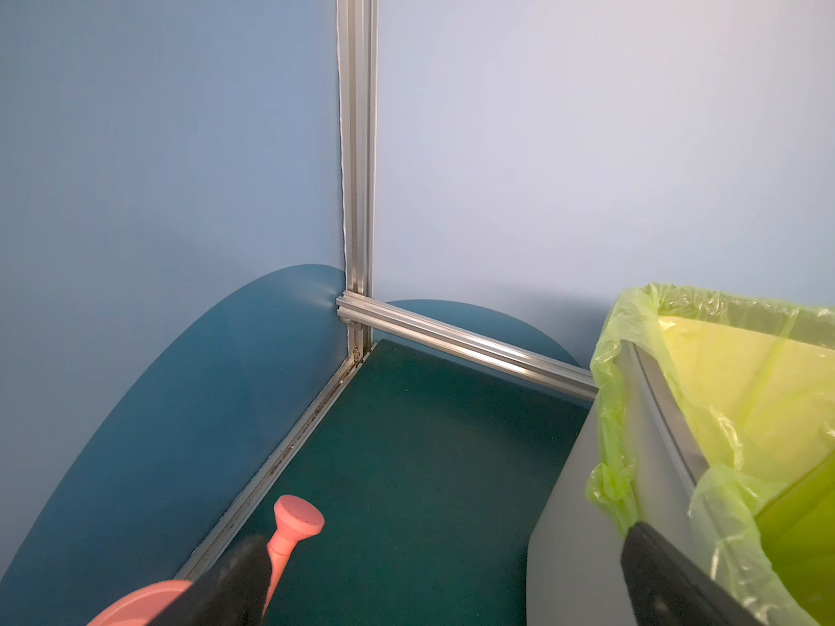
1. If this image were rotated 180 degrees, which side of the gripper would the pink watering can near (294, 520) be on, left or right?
Right
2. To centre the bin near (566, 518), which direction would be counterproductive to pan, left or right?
Left
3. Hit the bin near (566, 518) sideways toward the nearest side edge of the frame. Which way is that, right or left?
Right
